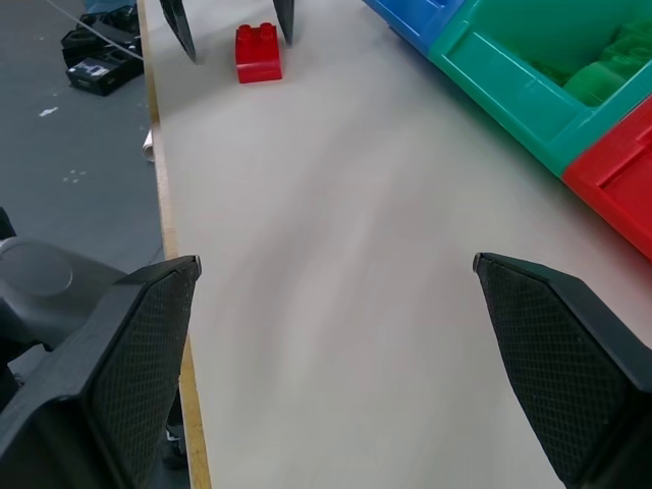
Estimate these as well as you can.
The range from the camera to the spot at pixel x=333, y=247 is twenty centimetres.
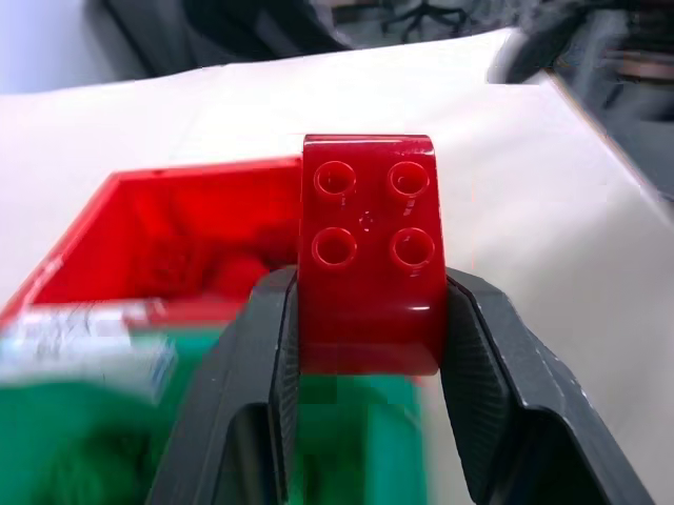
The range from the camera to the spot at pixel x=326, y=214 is nine centimetres.
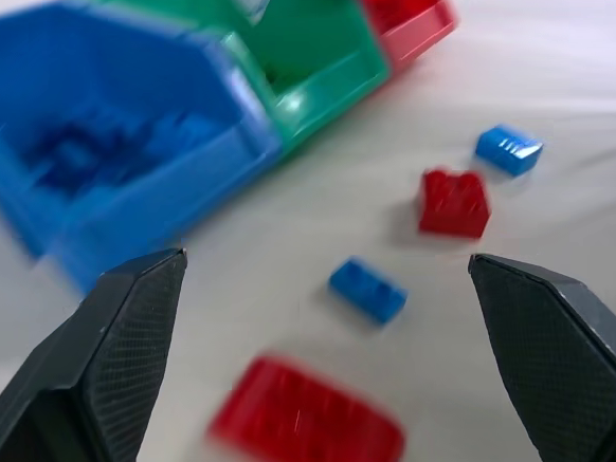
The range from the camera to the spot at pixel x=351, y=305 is nineteen centimetres.
